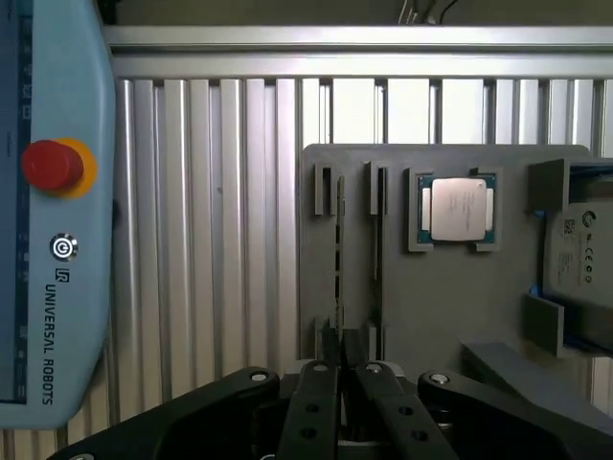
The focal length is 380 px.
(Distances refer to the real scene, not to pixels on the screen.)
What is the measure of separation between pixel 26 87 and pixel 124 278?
5.43 inches

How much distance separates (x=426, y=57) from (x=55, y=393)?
0.343m

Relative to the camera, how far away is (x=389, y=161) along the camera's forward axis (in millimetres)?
267

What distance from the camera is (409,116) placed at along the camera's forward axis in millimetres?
273

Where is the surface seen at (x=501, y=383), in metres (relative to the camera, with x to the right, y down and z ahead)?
(0.113, 0.087, 0.216)

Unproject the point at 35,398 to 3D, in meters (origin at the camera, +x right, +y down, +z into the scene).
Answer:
(-0.175, 0.106, 0.242)

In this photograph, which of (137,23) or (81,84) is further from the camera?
(137,23)

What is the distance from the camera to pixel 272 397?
0.330 ft

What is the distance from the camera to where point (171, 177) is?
276 millimetres

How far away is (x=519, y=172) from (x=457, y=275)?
8.6cm

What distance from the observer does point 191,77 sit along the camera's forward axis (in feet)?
0.896

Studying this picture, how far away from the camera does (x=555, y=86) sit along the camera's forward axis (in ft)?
0.899

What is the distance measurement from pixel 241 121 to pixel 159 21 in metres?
0.101

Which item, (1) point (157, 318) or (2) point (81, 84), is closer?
(2) point (81, 84)

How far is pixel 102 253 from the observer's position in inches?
9.39

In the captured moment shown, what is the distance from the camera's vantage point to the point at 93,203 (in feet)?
0.767

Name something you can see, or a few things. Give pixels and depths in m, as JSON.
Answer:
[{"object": "red button", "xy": [51, 166], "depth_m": 0.213}, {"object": "hard drive", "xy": [579, 249], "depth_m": 0.230}, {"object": "ram", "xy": [337, 251], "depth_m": 0.270}, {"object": "grey fixture plate", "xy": [441, 298], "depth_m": 0.271}, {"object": "processor chip", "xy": [459, 210], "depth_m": 0.254}]
